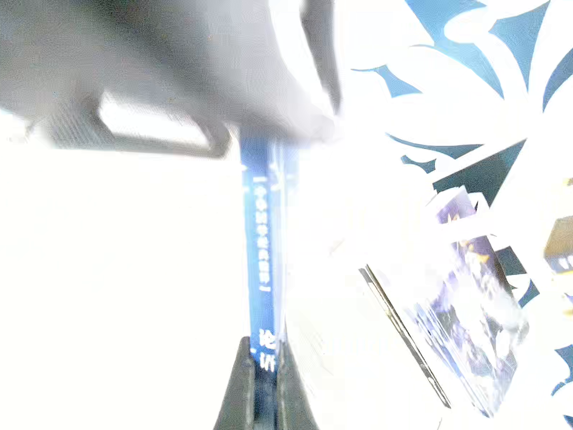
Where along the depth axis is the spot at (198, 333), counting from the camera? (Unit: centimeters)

24.4

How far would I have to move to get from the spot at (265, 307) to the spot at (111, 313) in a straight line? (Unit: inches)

8.8

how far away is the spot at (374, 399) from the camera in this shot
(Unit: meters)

0.308

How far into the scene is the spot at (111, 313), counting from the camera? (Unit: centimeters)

21.6

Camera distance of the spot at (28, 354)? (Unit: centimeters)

18.4

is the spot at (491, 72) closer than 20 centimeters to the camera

no

